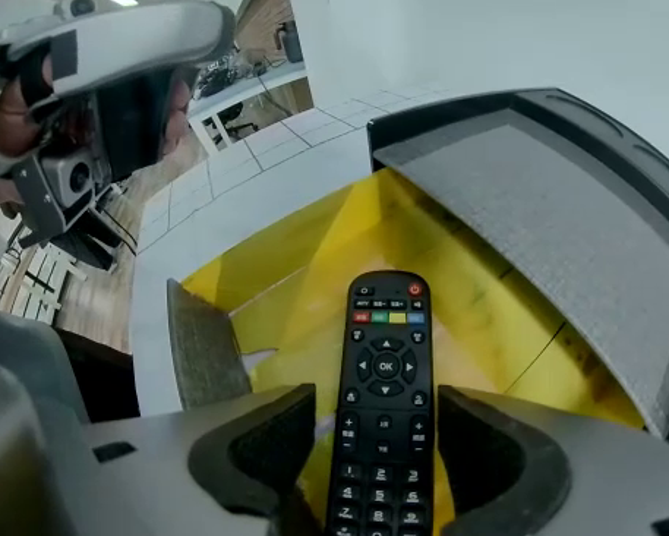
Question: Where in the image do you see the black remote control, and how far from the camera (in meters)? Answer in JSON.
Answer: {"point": [385, 339], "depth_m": 0.108}

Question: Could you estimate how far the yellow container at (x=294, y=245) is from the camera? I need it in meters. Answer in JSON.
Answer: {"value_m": 0.154}

